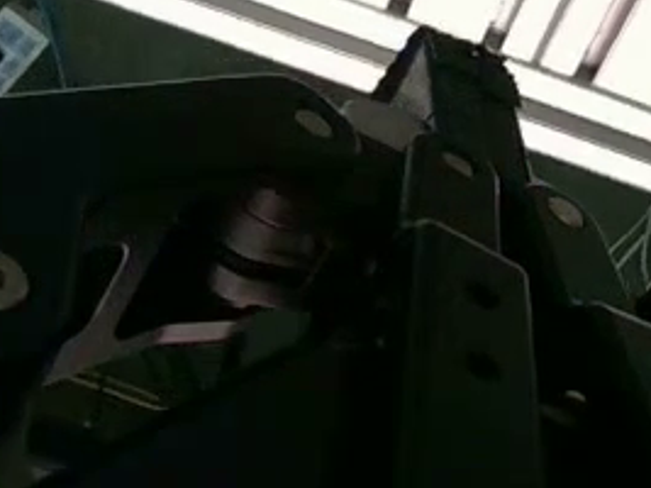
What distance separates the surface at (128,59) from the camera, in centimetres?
135.3 cm.
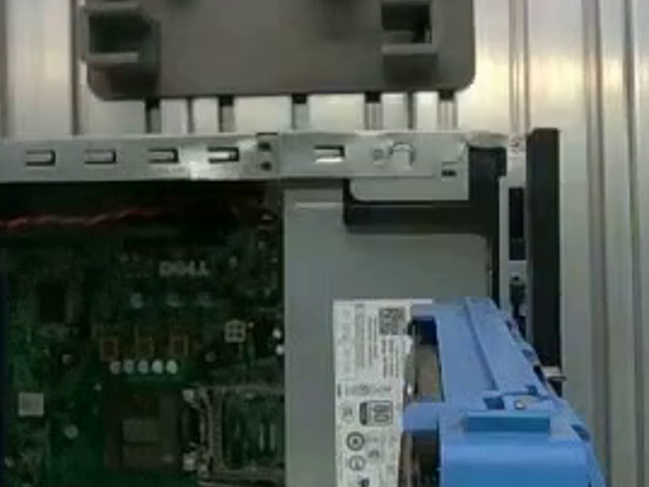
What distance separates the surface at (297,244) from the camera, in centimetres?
36.3 cm.
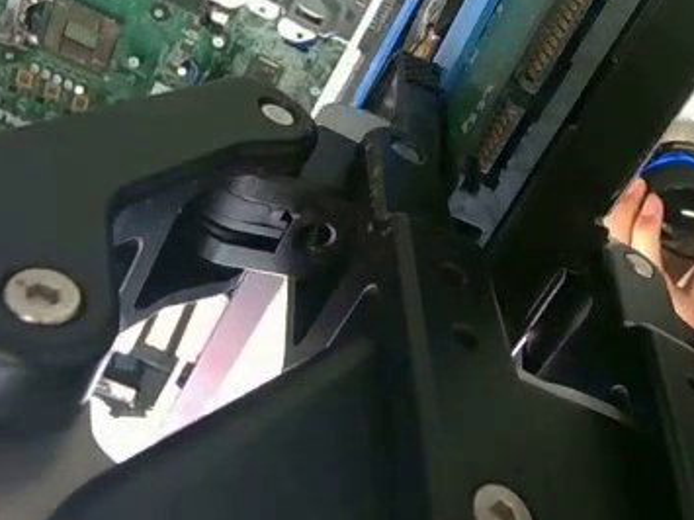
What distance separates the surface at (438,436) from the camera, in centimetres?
6.9 cm.
